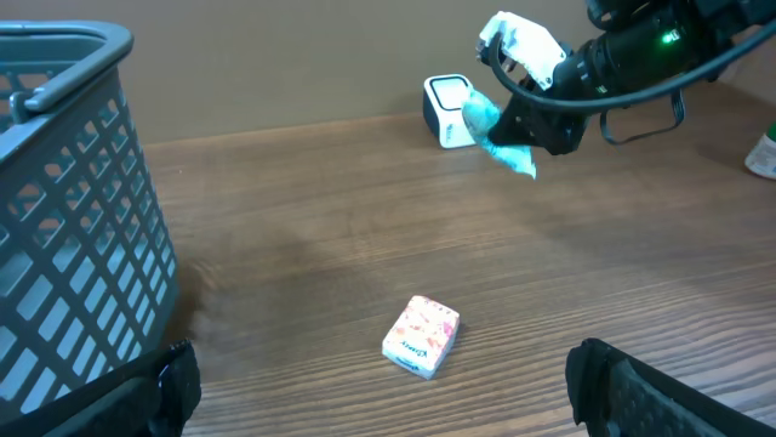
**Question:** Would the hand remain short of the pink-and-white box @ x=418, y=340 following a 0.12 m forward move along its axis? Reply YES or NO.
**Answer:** YES

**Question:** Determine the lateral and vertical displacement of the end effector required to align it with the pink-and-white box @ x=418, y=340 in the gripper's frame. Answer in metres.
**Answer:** 0.029 m right; 0.211 m down

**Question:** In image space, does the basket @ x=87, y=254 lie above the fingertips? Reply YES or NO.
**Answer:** YES

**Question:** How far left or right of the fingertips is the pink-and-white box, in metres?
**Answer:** 0.029 m right

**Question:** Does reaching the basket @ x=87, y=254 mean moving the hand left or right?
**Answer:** Left

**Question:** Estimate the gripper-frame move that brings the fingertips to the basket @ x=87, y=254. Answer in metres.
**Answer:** 0.214 m left; 0.072 m down; 0.166 m forward

